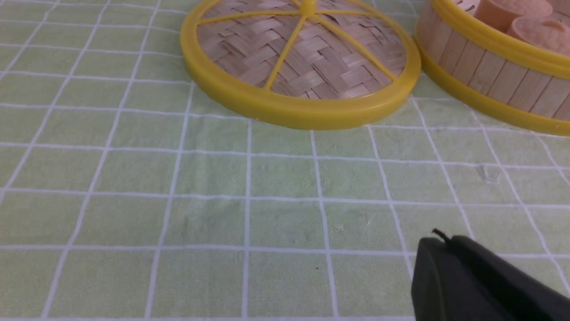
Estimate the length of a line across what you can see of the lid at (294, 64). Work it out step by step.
Actual span ≈ 20.0 cm
Endpoints: (186, 64), (420, 64)
Span in the image = 420 - 186 = 234 px
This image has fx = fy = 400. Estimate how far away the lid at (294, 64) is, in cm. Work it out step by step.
Depth = focal length × actual span / span in the image = 400 × 20.0 / 234 = 34.2 cm
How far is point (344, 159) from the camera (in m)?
0.29
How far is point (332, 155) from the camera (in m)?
0.29
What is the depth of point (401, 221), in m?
0.25
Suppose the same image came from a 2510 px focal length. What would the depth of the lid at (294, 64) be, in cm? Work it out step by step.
Depth = focal length × actual span / span in the image = 2510 × 20.0 / 234 = 214.5 cm
